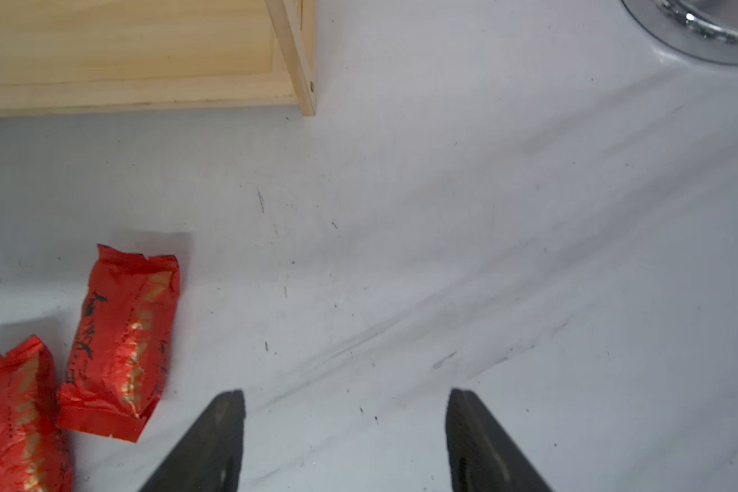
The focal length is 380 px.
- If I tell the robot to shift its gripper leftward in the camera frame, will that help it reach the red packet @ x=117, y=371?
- yes
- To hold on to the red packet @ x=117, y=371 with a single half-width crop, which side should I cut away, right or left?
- right
